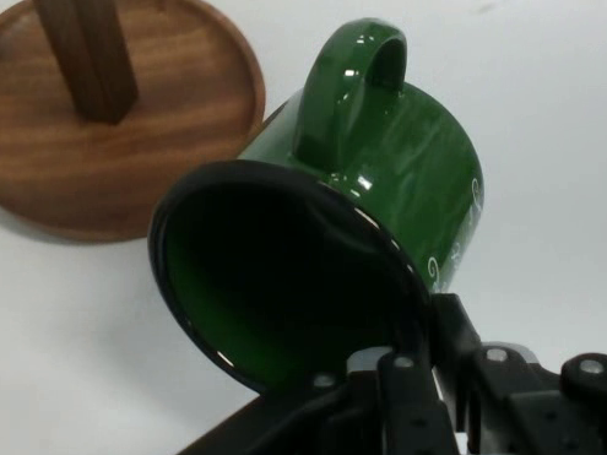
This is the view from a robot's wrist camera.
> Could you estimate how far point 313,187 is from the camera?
7.0 in
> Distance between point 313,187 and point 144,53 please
8.6 in
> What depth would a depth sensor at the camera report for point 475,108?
15.3 in
